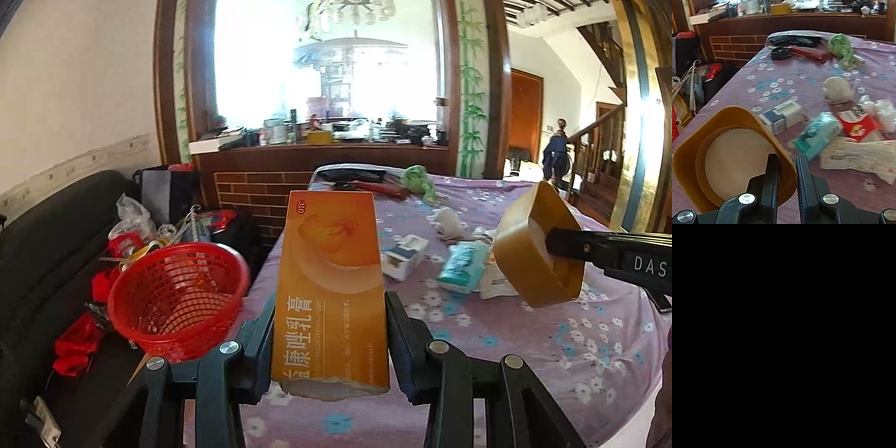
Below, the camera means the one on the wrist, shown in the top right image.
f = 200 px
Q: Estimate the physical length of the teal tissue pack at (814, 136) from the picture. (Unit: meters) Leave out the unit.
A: 0.078
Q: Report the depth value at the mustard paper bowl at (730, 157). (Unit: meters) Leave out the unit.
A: 0.125
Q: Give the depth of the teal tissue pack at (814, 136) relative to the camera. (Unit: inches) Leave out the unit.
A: 11.5
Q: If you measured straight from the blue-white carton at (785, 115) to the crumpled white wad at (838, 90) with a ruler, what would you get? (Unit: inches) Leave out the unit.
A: 5.1
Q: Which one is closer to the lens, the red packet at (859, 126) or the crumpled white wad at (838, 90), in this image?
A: red packet
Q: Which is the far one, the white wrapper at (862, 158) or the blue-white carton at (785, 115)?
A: blue-white carton
